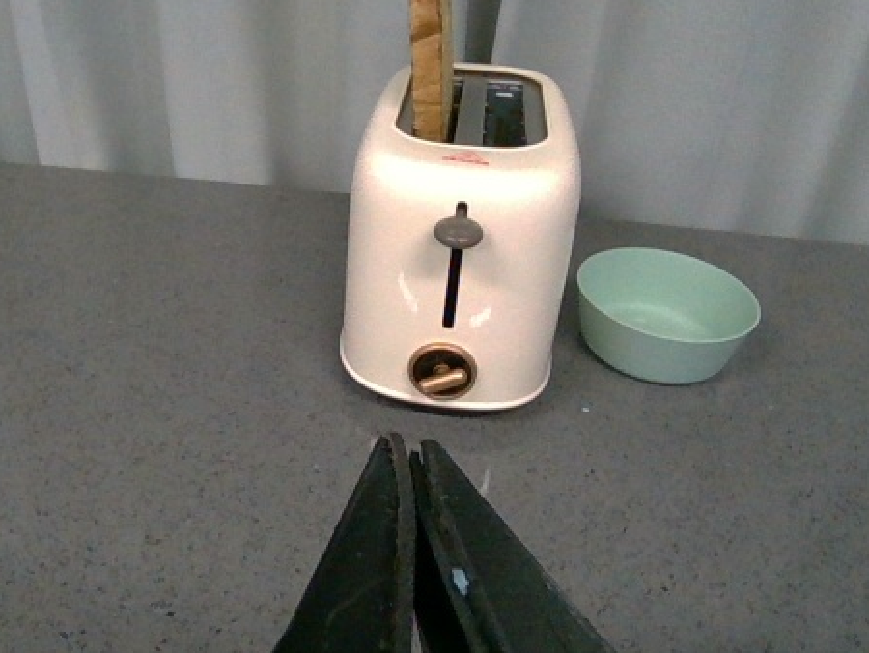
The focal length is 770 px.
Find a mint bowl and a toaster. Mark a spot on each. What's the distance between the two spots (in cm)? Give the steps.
Mint bowl: at (667, 315), depth ≈ 58.0 cm
Toaster: at (460, 232), depth ≈ 37.4 cm
Gap in the image plane ≈ 19.5 cm
Depth gap = 58.0 - 37.4 = 20.6 cm
Distance = √(gap in the image plane² + depth gap²) = √(19.5² + 20.6²) = 28.4 cm
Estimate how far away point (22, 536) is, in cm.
39.0
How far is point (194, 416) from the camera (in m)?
0.473
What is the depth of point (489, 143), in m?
0.465
